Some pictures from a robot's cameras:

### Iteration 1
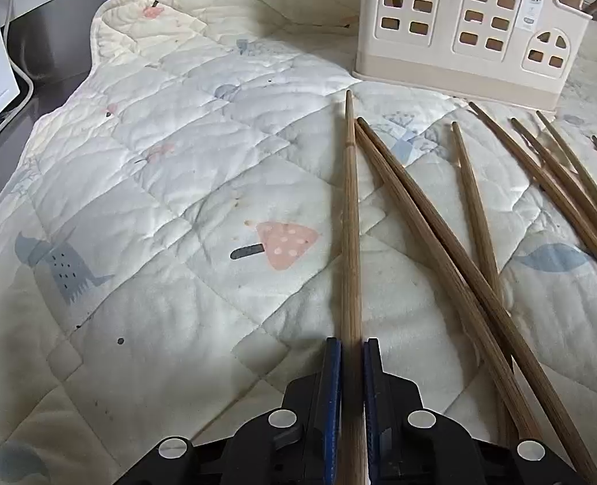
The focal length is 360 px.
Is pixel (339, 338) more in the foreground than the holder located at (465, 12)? yes
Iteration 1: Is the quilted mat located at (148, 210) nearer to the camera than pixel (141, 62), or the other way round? Looks like the quilted mat located at (148, 210).
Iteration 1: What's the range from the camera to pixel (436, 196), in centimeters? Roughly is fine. It's 17 centimeters away.

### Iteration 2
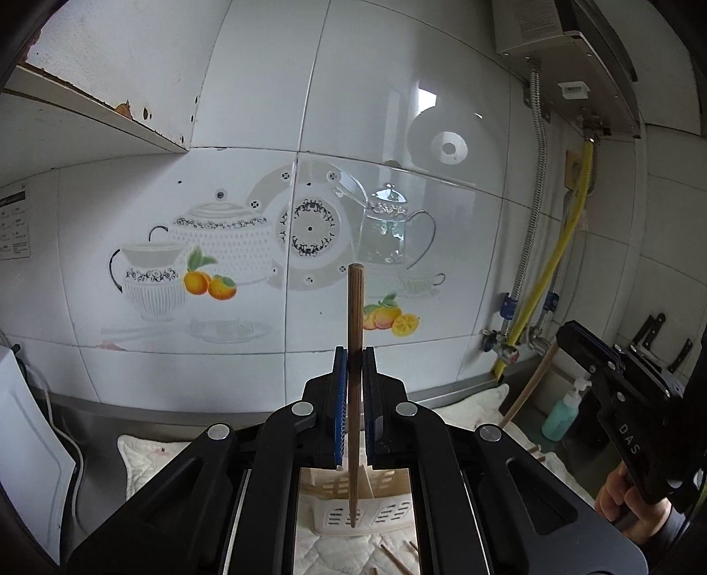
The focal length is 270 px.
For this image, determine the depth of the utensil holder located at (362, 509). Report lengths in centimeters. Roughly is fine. Close to 23 centimeters.
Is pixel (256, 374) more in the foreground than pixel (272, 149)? no
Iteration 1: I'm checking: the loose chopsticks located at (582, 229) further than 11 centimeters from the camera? yes
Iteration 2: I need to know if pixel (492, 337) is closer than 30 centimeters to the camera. no
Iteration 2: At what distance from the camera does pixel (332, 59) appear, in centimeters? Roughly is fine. Around 24 centimeters.
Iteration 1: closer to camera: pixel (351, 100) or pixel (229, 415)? The closer one is pixel (229, 415).
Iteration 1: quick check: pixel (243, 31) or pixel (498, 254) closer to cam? Pixel (498, 254) is nearer the lens.
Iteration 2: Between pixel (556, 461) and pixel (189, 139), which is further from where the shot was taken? That's pixel (556, 461).
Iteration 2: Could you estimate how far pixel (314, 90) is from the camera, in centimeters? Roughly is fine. I'd estimate 25 centimeters.
